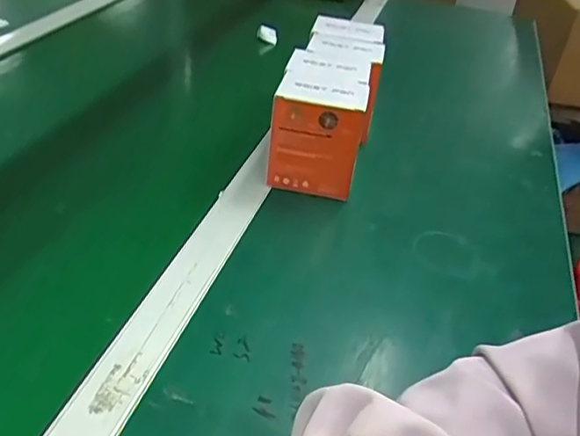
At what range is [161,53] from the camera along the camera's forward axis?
1.490 m

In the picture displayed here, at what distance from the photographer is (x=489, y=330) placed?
0.476 metres

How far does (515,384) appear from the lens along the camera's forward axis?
1.048ft

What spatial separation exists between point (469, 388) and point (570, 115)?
1.216 meters

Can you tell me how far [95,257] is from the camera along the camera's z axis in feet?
3.960

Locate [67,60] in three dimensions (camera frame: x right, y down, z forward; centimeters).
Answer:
(-61.0, -43.2, 160.8)

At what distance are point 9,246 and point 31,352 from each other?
227mm

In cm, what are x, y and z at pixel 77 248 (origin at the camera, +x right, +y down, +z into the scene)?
(-45.3, 6.5, 125.4)

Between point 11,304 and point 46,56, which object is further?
point 46,56

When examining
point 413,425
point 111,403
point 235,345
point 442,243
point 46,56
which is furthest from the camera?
point 46,56

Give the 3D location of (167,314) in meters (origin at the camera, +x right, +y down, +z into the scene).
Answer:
(-0.095, 0.074, 0.452)

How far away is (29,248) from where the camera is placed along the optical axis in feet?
4.126

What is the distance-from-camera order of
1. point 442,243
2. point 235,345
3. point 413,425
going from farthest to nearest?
point 442,243
point 235,345
point 413,425

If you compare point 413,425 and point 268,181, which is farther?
point 268,181

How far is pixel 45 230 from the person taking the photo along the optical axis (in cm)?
126.2

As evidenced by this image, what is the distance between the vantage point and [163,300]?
461 mm

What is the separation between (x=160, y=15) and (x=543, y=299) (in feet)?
3.944

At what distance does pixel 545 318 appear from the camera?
48.0cm

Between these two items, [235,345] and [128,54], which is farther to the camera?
[128,54]

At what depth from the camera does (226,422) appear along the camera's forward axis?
384 mm

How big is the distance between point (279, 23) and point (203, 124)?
15.48 inches

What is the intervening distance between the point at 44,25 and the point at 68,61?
0.108 meters

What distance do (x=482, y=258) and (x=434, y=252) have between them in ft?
0.138
